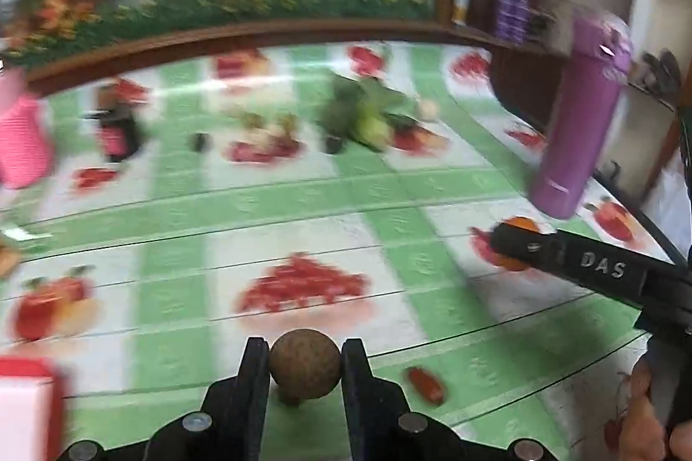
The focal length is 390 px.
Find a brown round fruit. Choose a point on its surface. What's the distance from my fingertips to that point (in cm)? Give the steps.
Where the fingertips would meet: at (304, 349), depth: about 13.1 cm
Brown round fruit: at (303, 361), depth: about 11.4 cm
Forward = object depth - fingertip depth = 11.4 - 13.1 = -1.7 cm
Right of the fingertips: about 0.0 cm
Down from the fingertips: about -0.1 cm
Straight-line distance = sqrt(forward^2 + right^2 + down^2) = sqrt((-1.7)^2 + 0.0^2 + (-0.1)^2) = 1.7 cm
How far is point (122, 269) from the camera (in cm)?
28.7
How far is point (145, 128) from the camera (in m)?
0.48
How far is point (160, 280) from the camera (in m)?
0.28
